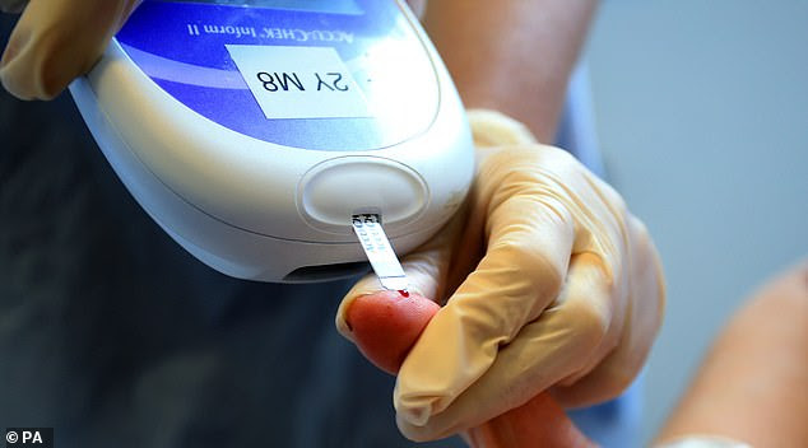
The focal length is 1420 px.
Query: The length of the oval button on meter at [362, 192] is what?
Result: Roughly 4.3 cm at its longest.
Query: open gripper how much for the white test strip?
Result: About 0.9 cm, judging by the image.
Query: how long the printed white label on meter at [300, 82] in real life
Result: About 5.3 cm, I think.
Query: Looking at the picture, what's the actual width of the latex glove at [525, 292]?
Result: I'd put it at 10.4 cm.
